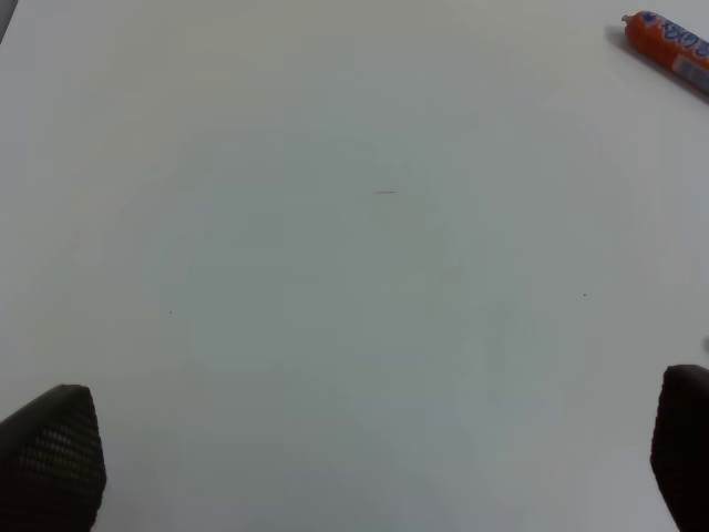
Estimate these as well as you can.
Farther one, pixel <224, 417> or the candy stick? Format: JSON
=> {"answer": "candy stick"}
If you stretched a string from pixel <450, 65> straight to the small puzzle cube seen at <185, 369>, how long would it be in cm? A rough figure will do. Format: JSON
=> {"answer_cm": null}
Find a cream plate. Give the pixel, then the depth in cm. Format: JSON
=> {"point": null, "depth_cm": null}
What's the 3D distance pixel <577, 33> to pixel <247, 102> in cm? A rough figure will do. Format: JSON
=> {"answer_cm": 27}
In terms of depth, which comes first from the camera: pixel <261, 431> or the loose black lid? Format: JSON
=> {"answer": null}
